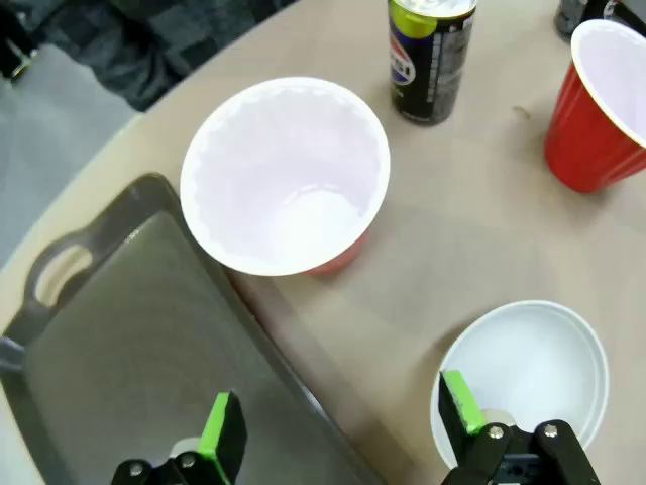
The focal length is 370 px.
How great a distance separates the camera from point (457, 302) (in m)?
0.240

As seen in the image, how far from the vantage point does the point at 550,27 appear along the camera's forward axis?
0.286m

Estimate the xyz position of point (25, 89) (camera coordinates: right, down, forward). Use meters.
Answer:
(-1.573, -0.875, 1.402)

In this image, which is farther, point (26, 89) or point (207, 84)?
point (26, 89)

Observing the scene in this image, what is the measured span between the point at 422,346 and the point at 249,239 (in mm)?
134

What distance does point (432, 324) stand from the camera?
238 millimetres

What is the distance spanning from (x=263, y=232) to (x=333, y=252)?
0.098 meters

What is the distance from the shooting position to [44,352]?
0.248m

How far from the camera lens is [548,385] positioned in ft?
0.702

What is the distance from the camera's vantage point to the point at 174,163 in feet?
0.896

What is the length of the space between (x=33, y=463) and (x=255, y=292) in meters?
0.284

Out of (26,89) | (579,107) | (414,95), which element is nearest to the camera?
(579,107)

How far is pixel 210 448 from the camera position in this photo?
93 mm

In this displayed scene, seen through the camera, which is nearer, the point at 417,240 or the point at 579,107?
the point at 579,107

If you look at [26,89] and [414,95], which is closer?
[414,95]

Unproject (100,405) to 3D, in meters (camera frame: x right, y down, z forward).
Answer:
(-0.169, 0.123, 0.237)

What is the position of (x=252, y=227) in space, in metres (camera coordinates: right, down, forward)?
(-0.041, -0.015, 0.237)

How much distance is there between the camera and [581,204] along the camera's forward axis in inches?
9.74

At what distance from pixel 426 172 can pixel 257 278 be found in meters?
0.145

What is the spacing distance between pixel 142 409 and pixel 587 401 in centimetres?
32.7

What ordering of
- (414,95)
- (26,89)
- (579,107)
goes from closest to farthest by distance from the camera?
(579,107), (414,95), (26,89)

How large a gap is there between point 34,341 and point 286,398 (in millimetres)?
231

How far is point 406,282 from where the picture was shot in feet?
0.804
